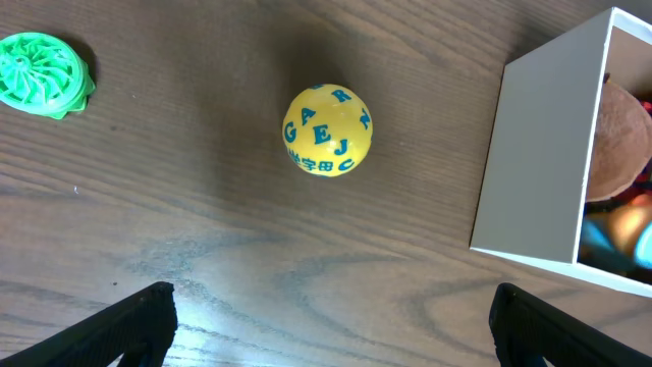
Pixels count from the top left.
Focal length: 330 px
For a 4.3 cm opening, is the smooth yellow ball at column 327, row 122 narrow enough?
no
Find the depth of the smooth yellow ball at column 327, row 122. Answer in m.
0.213 m
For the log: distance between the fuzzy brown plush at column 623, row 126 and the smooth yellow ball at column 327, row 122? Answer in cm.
23.2 cm
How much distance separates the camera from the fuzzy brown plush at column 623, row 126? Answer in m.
0.252 m
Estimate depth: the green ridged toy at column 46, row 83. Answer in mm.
209 mm
